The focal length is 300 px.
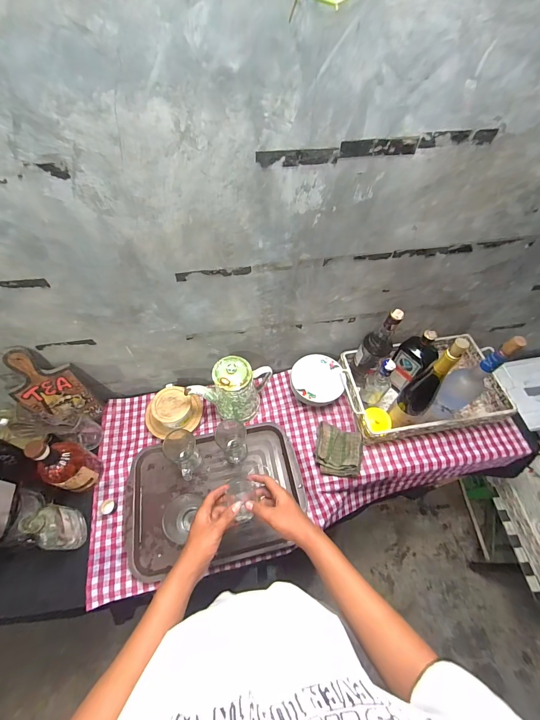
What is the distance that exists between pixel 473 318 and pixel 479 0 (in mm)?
741

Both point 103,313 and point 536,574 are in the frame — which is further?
point 536,574

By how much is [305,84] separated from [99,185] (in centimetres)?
30.6

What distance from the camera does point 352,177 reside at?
47.5cm

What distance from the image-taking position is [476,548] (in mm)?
1354

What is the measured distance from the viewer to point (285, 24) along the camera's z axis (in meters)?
0.32

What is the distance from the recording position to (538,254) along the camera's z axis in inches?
27.88

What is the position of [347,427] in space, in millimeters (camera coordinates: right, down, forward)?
(219, 190, 836)

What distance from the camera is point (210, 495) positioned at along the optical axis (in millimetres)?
556

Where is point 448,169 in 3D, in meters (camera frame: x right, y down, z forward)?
(0.293, -0.313, 0.489)

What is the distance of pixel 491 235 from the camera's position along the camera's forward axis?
0.63 meters

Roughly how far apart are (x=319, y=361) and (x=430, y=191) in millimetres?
482

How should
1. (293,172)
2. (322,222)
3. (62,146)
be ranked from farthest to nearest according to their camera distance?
(322,222)
(293,172)
(62,146)

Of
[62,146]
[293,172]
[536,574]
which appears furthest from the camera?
[536,574]

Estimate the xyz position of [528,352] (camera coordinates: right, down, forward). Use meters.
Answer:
(1.063, -0.030, 1.220)

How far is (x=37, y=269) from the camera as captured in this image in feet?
1.70

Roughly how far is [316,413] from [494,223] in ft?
1.94

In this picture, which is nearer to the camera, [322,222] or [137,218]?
[137,218]

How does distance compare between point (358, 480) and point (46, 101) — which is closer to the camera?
point (46, 101)

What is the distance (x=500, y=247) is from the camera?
0.66 m

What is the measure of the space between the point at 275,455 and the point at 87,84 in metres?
0.78

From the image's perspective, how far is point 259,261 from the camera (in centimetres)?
58.5

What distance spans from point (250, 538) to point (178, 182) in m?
0.76
